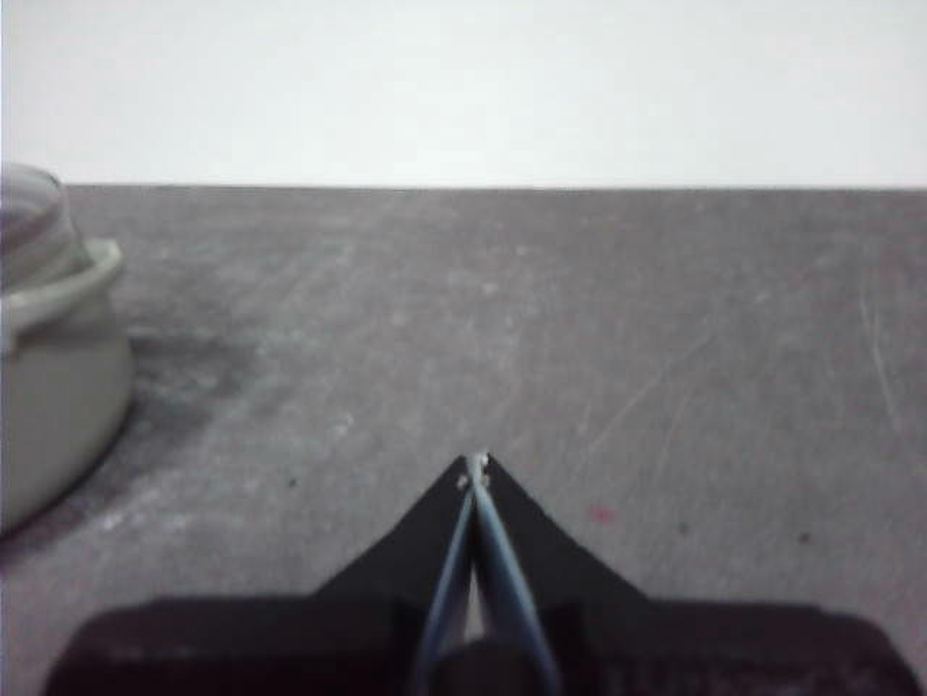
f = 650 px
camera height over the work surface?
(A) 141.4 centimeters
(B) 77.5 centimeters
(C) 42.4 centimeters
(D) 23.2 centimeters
D
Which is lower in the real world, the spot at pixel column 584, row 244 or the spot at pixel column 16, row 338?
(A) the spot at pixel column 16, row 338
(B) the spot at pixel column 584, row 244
B
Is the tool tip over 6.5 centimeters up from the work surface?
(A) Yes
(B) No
A
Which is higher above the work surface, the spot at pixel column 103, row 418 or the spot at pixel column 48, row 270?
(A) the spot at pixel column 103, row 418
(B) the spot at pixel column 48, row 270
B
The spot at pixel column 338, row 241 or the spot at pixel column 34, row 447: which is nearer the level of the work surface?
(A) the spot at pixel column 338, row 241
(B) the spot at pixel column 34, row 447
A
